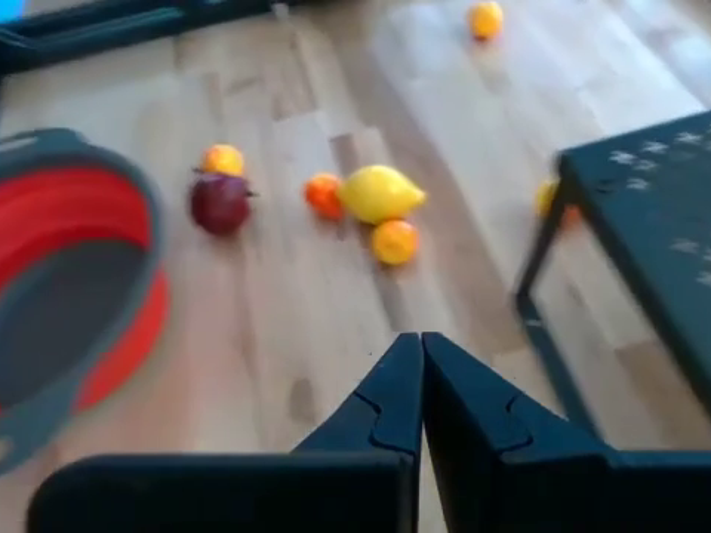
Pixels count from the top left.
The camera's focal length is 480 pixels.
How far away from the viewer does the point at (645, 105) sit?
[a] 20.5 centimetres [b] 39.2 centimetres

b

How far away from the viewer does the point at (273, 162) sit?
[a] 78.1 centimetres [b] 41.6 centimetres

b

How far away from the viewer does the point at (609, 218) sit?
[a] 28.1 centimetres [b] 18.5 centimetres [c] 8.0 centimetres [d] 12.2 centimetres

b

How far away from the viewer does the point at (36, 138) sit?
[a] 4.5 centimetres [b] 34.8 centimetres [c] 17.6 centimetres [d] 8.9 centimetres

b

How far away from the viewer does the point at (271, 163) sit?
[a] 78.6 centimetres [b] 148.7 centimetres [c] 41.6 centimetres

c

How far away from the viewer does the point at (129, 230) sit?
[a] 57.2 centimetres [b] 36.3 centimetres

b

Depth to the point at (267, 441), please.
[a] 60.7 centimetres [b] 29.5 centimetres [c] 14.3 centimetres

b

